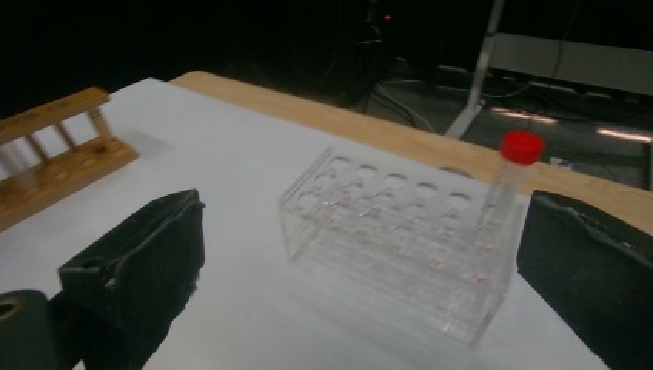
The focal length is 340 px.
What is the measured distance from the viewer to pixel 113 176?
0.389 m

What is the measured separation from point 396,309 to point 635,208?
0.290 meters

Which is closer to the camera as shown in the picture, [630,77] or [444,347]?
[444,347]

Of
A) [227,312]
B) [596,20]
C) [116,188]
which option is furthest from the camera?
[596,20]

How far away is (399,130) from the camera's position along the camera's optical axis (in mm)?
475

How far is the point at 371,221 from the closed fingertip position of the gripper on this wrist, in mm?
120

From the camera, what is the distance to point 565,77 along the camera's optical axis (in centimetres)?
138.3

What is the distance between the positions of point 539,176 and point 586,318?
14.73 inches

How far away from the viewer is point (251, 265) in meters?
0.287

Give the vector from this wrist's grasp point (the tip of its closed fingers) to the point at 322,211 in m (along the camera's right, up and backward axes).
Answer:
(-0.011, -0.013, -0.124)

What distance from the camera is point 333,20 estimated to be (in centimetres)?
142.3

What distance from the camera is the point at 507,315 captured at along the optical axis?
0.799 feet

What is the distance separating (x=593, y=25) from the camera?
4.853 feet

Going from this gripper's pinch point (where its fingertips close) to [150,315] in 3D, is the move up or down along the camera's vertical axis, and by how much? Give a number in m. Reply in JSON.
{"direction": "down", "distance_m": 0.019}

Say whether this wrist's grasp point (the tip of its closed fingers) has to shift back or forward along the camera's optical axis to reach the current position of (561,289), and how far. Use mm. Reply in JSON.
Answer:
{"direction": "back", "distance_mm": 36}

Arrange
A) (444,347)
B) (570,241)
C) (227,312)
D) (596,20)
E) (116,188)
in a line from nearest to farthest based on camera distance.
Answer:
(570,241), (444,347), (227,312), (116,188), (596,20)

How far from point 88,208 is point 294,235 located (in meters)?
0.226

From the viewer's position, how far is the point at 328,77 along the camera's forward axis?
62.68 inches

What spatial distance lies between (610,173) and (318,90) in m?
1.271

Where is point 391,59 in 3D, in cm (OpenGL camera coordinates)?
(40.5, 76.4, -204.8)

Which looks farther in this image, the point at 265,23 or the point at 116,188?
the point at 265,23

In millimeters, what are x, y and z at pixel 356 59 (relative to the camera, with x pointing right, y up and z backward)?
(153, 621, -1667)

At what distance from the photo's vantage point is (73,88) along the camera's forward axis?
1.093m

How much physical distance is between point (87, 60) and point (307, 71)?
86.2cm

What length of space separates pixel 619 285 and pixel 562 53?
164.9 centimetres

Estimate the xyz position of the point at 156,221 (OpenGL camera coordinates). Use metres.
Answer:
(-0.036, -0.008, -0.070)

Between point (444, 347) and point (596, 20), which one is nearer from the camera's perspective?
point (444, 347)
